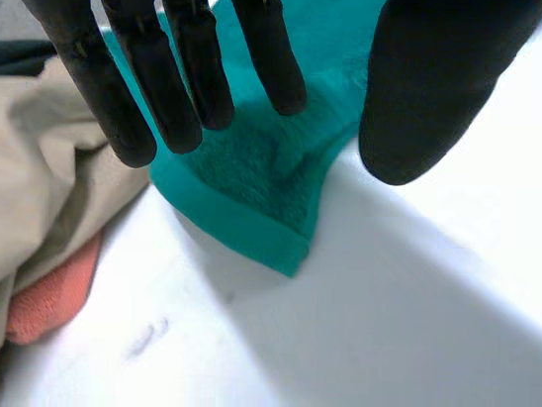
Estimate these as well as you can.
**Question:** Which way should the camera turn, right or left, for the beige garment @ (28,179) to still be visible after whatever is at the centre of the current view has left the frame?
**Answer:** left

**Question:** With the least rotation, the arm should get the orange towel @ (50,302) off the edge of the image. Should the camera yaw right or left?
**Answer:** right

**Question:** Which direction, left or right, would you tug the beige garment @ (28,179) to get it nearer the middle of the image?
**Answer:** right

